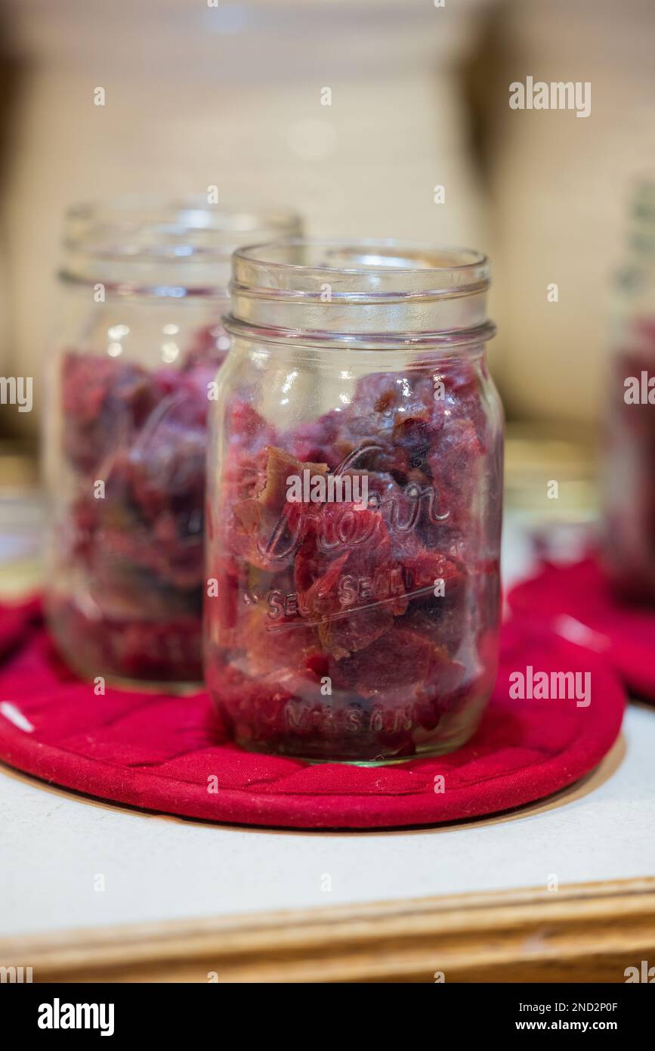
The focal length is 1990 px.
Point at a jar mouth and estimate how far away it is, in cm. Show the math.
Location: (359, 292)
Opposite edges: (231, 290), (485, 296)
Apparent size = √((485 − 231)² + (296 − 290)²) = 254 px
Physical size ≈ 6.6 cm
Distance from the camera = focal length × physical size ÷ apparent size = 1990 × 6.6 ÷ 254 = 51.7 cm
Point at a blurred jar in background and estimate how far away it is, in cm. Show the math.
Location: (137, 429)
Opposite edges: (112, 677), (159, 202)
Apparent size = √((159 − 112)² + (677 − 202)²) = 477 px
Physical size ≈ 14.0 cm
Distance from the camera = focal length × physical size ÷ apparent size = 1990 × 14.0 ÷ 477 = 58.4 cm
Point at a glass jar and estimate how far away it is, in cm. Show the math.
Location: (352, 503)
Opposite edges: (347, 760), (360, 243)
Apparent size = √((360 − 347)² + (760 − 243)²) = 517 px
Physical size ≈ 13.3 cm
Distance from the camera = focal length × physical size ÷ apparent size = 1990 × 13.3 ÷ 517 = 51.2 cm
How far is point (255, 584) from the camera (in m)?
0.52
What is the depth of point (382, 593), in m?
0.51
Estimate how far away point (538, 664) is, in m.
0.59
